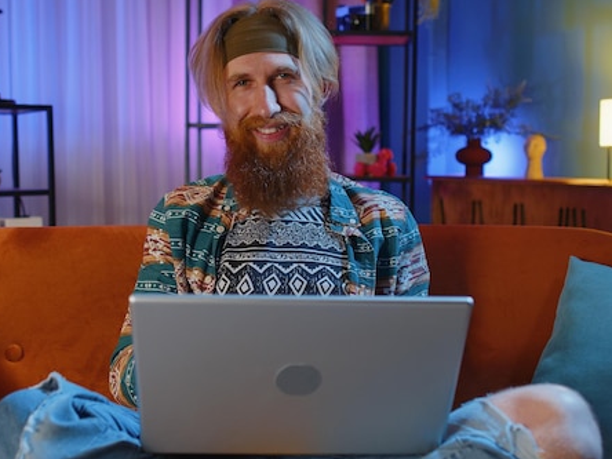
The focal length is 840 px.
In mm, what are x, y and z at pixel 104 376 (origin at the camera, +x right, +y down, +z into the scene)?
(-392, 287, 1617)

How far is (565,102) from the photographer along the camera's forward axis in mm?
3928

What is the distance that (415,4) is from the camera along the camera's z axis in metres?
4.30

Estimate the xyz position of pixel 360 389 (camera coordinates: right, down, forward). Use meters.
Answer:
(0.06, 0.18, 0.95)

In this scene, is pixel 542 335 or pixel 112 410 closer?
pixel 112 410

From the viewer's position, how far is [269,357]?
3.02ft

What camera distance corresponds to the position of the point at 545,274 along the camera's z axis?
5.60 ft

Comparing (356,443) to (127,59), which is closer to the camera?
(356,443)

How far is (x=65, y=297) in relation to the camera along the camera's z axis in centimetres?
161

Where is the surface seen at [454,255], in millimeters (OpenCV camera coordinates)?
(302, 53, 1717)

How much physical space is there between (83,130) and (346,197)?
330cm

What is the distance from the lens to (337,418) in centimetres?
97

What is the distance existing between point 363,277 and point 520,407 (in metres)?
0.60

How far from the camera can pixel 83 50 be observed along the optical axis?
4.58 m

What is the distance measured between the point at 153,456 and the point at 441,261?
2.80ft

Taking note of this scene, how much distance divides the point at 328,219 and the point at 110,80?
11.1 ft

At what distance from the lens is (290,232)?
1550mm

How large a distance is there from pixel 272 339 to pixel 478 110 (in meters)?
3.57

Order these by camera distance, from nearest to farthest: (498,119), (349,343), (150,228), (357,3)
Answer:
(349,343) < (150,228) < (498,119) < (357,3)

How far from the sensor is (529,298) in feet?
5.58

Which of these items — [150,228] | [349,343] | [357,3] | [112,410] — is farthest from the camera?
[357,3]

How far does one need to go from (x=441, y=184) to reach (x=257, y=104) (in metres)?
2.83
